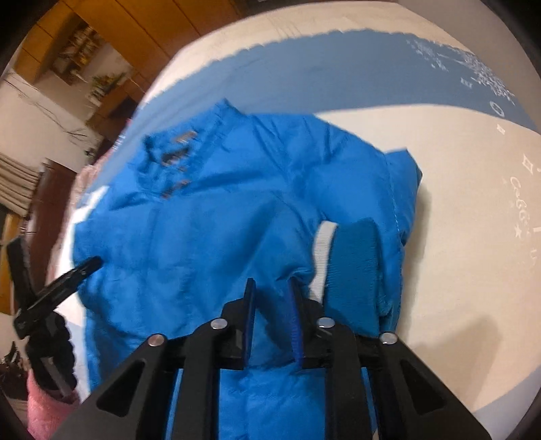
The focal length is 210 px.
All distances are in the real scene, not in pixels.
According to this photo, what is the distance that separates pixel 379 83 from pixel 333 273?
24.5 cm

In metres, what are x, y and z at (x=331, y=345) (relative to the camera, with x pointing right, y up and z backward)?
(0.022, -0.041, -0.064)

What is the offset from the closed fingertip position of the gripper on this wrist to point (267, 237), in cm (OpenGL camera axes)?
(-0.3, 3.2, -0.7)

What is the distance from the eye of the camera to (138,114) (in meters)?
0.411

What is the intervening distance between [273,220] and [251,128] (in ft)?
0.374

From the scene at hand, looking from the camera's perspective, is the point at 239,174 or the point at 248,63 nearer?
the point at 239,174

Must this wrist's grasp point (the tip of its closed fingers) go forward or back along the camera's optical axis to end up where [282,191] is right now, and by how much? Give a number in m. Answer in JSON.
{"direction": "forward", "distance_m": 0.035}

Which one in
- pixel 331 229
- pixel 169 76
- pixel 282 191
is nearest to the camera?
pixel 331 229

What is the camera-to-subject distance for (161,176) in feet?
0.772

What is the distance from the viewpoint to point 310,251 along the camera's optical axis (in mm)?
124

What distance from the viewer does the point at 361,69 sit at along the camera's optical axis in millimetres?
203

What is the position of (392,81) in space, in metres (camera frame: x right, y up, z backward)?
(0.158, 0.193, -0.181)

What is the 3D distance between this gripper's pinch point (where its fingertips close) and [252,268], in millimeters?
18

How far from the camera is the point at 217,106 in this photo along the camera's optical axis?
0.764 feet

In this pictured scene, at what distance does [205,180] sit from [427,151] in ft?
0.740

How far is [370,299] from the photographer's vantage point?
9.8cm

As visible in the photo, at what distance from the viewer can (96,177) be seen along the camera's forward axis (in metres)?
0.391

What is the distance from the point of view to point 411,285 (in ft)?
0.406

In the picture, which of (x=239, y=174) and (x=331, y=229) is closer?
(x=331, y=229)

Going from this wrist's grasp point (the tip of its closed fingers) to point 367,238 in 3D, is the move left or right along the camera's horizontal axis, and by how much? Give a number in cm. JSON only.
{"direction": "right", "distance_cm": 5.5}

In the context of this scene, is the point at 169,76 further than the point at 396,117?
Yes

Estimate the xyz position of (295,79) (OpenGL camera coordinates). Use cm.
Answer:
(3.4, 21.1, -23.2)

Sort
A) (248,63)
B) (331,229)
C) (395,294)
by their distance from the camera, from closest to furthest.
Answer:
(395,294) < (331,229) < (248,63)

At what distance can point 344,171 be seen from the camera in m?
0.139

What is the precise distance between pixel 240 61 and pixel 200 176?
0.964 ft

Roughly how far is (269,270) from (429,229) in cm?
12.9
